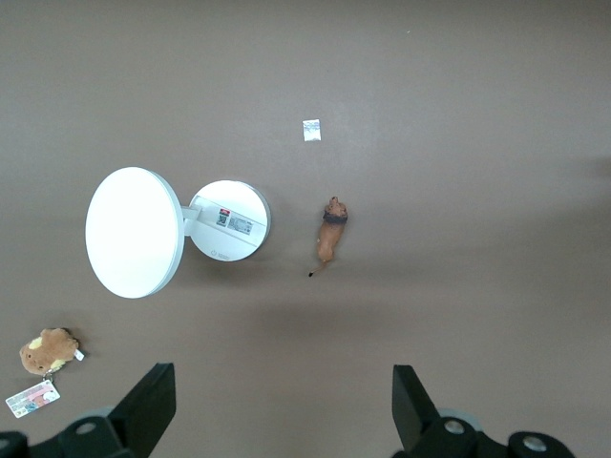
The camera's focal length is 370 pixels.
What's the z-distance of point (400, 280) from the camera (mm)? 564 millimeters.
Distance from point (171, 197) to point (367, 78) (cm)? 35.4 centimeters.
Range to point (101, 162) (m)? 0.557 meters.
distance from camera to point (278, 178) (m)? 0.551 meters.
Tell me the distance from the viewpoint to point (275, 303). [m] 0.576 meters.
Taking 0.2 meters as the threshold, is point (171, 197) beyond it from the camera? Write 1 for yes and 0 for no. 1
